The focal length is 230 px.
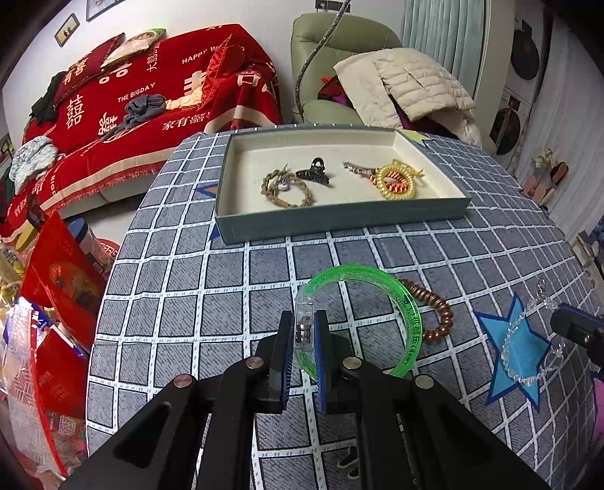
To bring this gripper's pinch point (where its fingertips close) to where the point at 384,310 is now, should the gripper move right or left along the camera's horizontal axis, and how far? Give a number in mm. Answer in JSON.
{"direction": "right", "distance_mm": 64}

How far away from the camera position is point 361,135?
1.168 feet

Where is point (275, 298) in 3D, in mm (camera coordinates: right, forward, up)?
(-24, 182, -32)

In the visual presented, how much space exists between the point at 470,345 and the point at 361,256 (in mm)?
131

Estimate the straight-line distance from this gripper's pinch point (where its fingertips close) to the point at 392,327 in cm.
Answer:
7.9

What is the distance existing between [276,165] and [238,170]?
0.054 m

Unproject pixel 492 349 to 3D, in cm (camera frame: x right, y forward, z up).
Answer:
(16.8, 14.6, -8.2)

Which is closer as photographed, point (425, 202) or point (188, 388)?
point (188, 388)

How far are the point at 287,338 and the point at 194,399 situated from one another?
4.9cm

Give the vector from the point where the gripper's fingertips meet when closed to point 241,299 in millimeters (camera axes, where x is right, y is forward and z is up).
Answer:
(-51, 49, 1)

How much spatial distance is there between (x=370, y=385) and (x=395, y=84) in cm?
81.1

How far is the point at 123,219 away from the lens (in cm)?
104.5

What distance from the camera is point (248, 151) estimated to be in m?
0.340

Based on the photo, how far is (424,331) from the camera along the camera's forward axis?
155mm

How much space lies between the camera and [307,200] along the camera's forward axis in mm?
244

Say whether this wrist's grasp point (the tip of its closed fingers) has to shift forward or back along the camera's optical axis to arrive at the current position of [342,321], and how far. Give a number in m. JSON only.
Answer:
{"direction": "forward", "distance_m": 0.040}

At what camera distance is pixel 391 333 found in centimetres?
16.3

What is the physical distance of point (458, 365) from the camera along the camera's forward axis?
14.2 cm

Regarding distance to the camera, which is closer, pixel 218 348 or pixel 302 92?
pixel 218 348

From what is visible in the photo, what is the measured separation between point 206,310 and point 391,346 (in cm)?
14.6

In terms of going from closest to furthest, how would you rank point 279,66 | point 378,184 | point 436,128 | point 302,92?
point 378,184 → point 436,128 → point 302,92 → point 279,66

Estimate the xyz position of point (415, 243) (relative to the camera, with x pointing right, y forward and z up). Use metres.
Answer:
(0.115, 0.223, 0.015)

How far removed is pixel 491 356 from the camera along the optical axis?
14.2cm

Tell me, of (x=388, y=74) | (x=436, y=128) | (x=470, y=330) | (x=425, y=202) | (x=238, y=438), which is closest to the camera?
(x=238, y=438)

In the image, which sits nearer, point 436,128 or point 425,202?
point 425,202

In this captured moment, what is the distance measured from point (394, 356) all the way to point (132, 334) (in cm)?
21.1

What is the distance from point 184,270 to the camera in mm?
196
